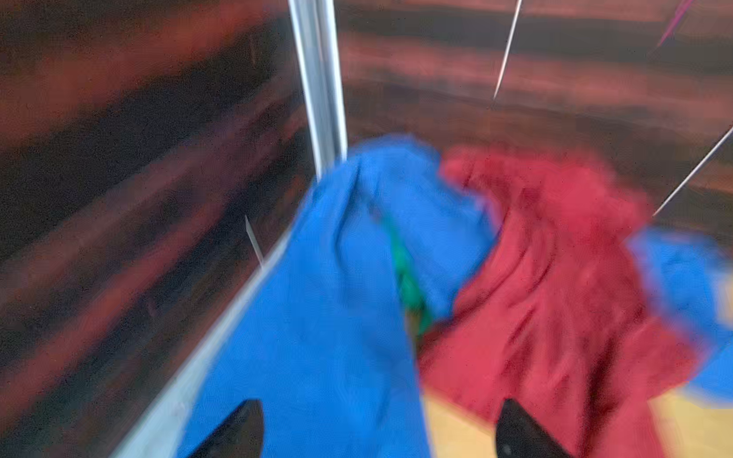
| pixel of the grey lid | no grey lid in view |
| distance camera to the green cloth | 31.6 centimetres |
